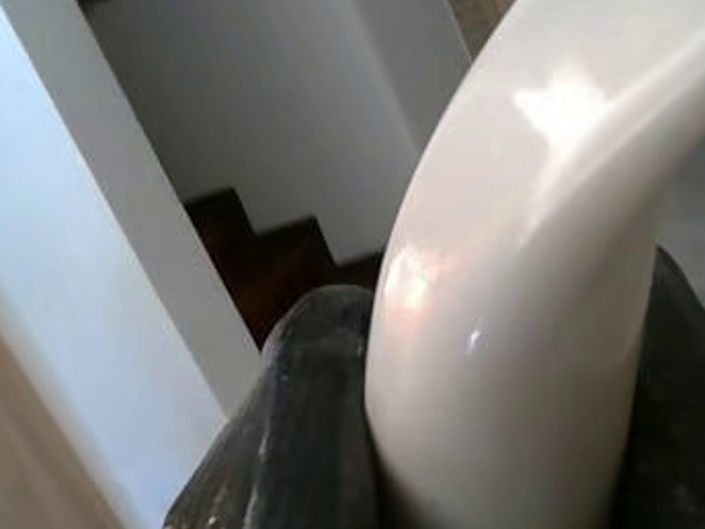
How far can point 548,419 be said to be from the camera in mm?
58

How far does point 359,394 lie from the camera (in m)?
0.068

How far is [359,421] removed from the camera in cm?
6.6

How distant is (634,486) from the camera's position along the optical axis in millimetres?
62

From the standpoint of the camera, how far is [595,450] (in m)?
0.060
